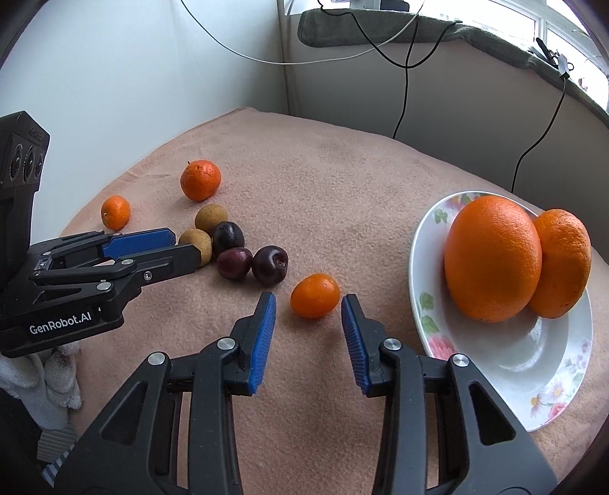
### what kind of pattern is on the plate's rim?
The rim has a floral pattern with pink flowers and green leaves.

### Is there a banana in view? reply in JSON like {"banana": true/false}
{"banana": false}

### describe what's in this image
Black grippers with blue pads reach over a beige cloth-covered surface holding small orange, brown and dark round fruits, with two large oranges in a white dish on the right.

### Planning a pinch grasp on the small orange at pixel (315, 296): how wide is it, in inches?
1.2 inches.

